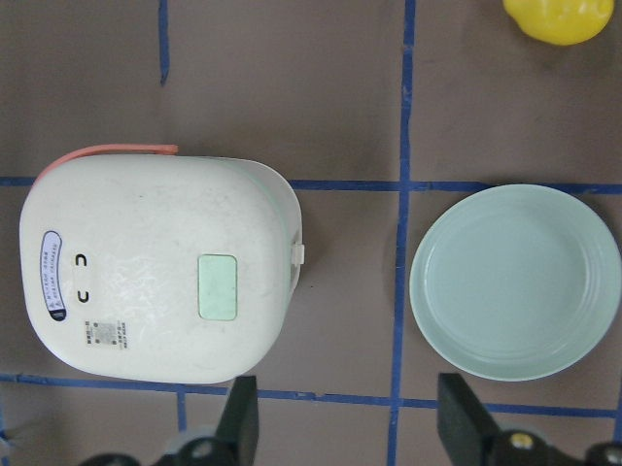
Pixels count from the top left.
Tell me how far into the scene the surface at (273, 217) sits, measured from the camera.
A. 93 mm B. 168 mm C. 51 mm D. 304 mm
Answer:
D.
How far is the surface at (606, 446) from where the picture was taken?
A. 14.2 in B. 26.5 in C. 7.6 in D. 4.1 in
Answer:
D.
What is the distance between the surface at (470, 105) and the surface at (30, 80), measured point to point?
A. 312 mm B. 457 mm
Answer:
B.
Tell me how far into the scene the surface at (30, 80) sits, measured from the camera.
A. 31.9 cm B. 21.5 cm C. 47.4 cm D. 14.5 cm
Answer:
C.
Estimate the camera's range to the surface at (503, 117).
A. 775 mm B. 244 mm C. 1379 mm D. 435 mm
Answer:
D.
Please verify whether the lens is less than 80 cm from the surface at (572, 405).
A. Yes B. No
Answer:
A.
